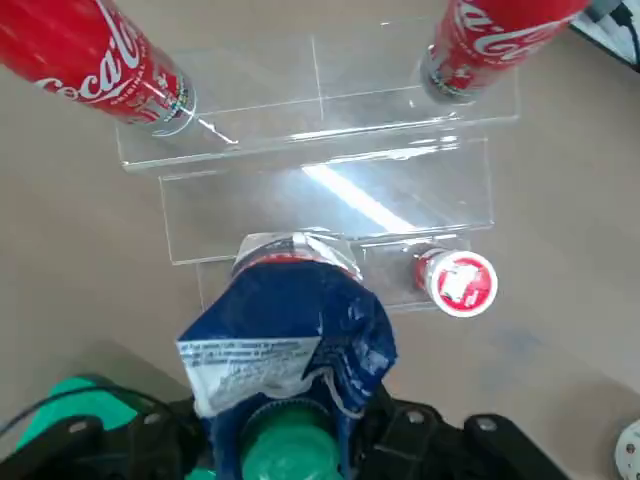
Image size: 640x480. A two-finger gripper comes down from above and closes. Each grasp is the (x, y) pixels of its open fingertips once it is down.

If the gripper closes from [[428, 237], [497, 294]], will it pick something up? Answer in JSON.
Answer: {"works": true}

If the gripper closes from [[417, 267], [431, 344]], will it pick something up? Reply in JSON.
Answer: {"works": false, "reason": "slips"}

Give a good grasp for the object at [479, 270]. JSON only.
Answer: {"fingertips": [[430, 314], [474, 242]]}

